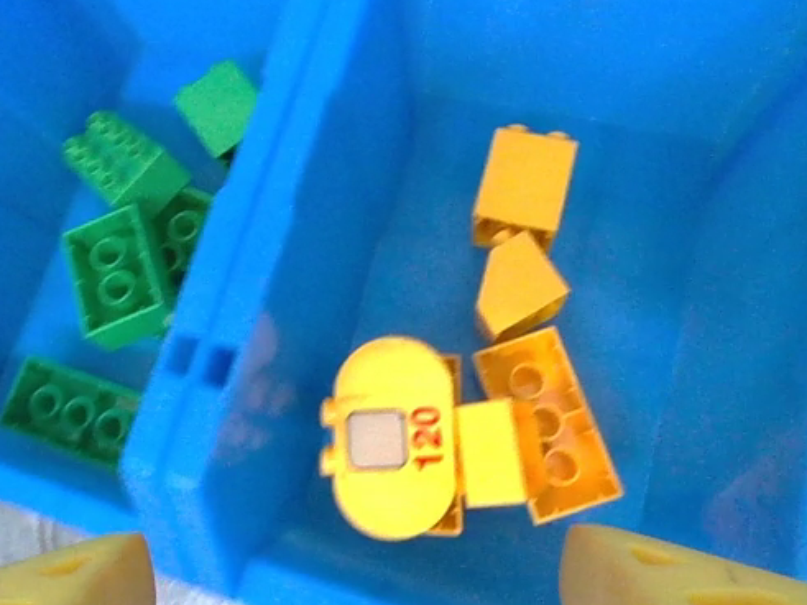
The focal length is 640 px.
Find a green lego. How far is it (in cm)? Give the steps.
Position in the image: (83, 415)
Edges: (57, 446), (84, 374)
Apparent size = √((84 − 57)² + (446 − 374)²) = 77 px
Real size ≈ 3.2 cm
Distance from the camera = focal length × real size ÷ apparent size = 640 × 3.2 ÷ 77 = 26.6 cm
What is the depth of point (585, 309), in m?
0.260
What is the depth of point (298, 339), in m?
0.205
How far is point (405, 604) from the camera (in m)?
0.202
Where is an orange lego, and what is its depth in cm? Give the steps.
Position in the image: (530, 367)
Edges: (515, 339), (580, 510)
Apparent size = √((580 − 515)² + (510 − 339)²) = 183 px
Real size ≈ 6.4 cm
Distance from the camera = focal length × real size ÷ apparent size = 640 × 6.4 ÷ 183 = 22.4 cm
